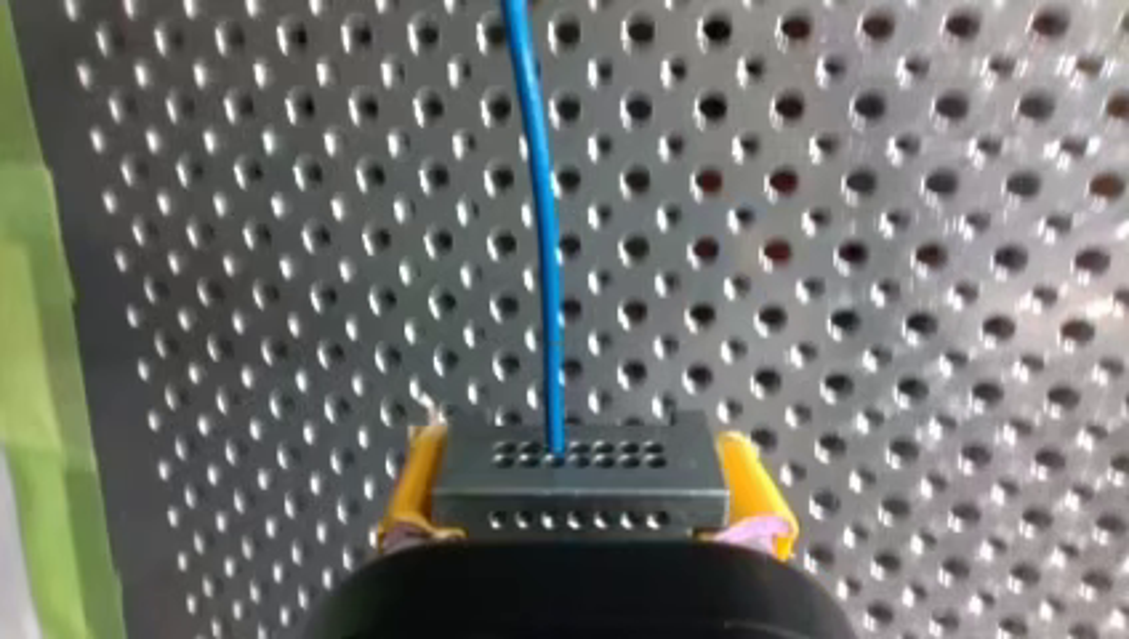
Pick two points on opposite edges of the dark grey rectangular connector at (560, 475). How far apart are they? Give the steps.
Actual size ≈ 3.9 cm
Endpoints: (440, 475), (720, 475)
Size in pixels = 720 − 440 = 280 px
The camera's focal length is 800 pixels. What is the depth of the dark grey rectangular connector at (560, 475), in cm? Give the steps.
Distance = focal length × actual size / size in pixels = 800 × 3.9 / 280 = 11.1 cm
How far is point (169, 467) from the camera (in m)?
0.30
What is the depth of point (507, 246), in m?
0.24
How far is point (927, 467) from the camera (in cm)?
24.1
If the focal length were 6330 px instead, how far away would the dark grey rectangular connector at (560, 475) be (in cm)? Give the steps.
Distance = focal length × actual size / size in pixels = 6330 × 3.9 / 280 = 88.2 cm
